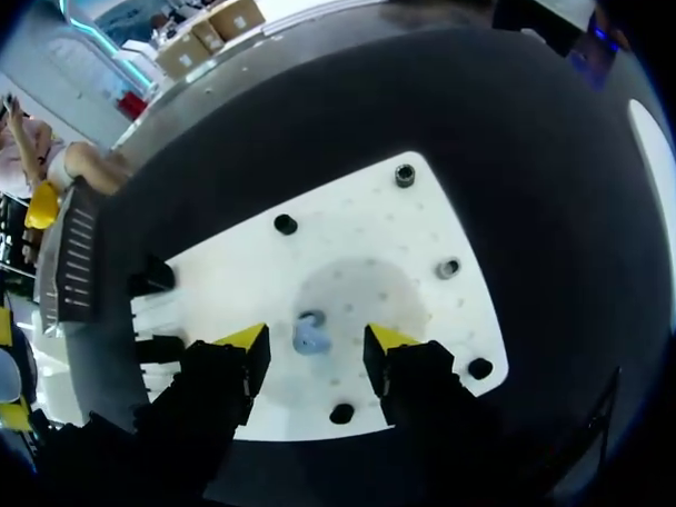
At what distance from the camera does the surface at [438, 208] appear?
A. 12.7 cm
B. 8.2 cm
A. 12.7 cm

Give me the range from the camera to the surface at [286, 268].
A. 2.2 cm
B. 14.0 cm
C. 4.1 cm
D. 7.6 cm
B. 14.0 cm

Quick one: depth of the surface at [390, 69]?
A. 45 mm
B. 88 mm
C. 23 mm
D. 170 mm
D. 170 mm

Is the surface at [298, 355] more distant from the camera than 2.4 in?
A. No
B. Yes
B. Yes

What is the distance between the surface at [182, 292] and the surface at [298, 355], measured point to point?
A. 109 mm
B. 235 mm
A. 109 mm

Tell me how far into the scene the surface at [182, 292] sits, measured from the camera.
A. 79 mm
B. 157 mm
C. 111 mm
B. 157 mm

